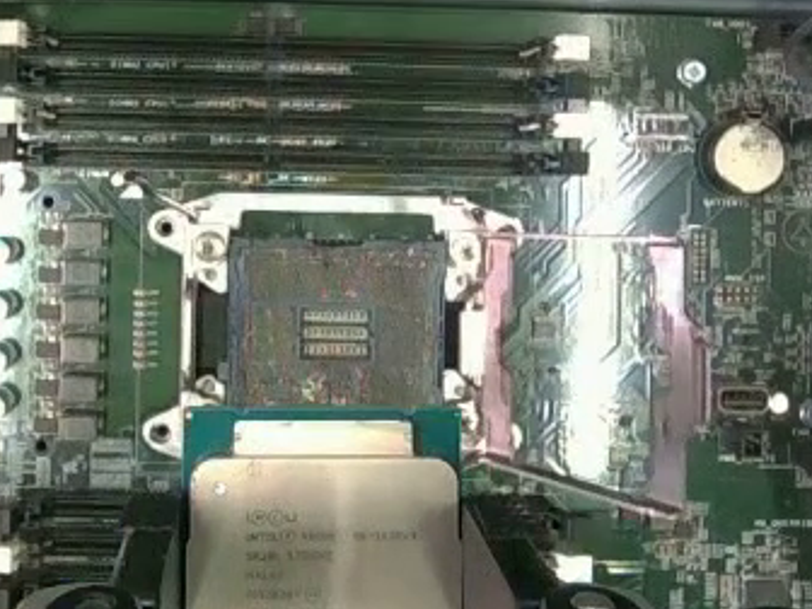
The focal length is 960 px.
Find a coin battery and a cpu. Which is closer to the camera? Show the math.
Coin battery: at (747, 153), depth ≈ 26.3 cm
Cpu: at (322, 557), depth ≈ 14.5 cm
Depths: 14.5 < 26.3
Closer: cpu
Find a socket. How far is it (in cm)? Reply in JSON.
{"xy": [322, 315], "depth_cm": 26.1}
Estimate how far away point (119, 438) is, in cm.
26.1
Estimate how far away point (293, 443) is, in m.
0.149
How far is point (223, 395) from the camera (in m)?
0.259
